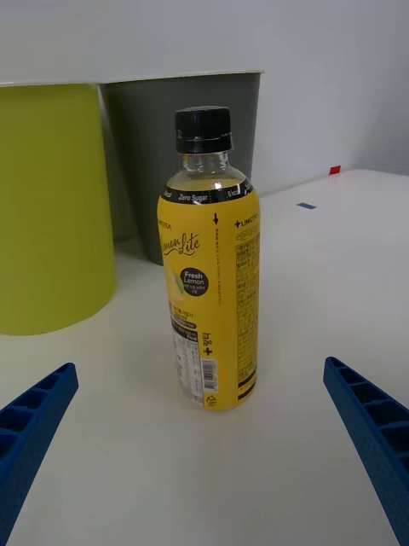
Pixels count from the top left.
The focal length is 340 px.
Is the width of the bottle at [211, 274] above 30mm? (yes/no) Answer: Yes.
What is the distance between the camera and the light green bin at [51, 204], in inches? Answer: About 11.5in.
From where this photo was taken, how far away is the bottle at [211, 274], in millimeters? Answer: About 193mm.
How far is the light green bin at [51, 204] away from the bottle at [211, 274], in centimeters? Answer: About 18.1cm.
